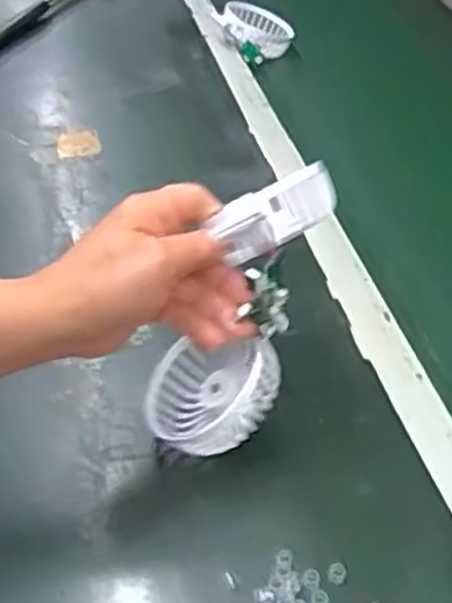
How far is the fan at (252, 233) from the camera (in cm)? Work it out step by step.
Edge pixels: (312, 163), (202, 457)
Actual span: about 19.3 cm
Apparent span = sqrt((312 - 202)^2 + (457 - 163)^2) = 314 px
Focal length: about 780 px
Distance from the camera = focal length * actual span / apparent span = 780 * 19.3 / 314 = 47.9 cm
